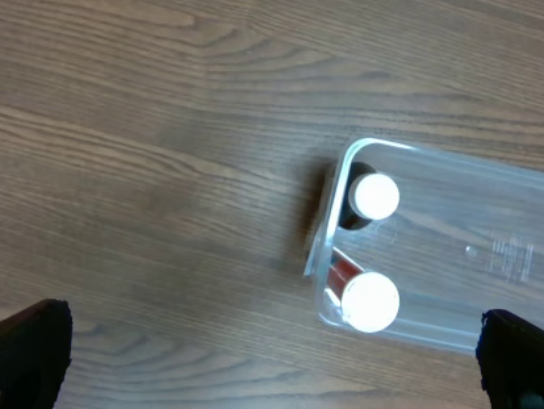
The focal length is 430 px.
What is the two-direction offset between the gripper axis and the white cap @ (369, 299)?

2.2 inches to the right / 4.0 inches down

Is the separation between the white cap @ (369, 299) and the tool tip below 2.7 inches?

No

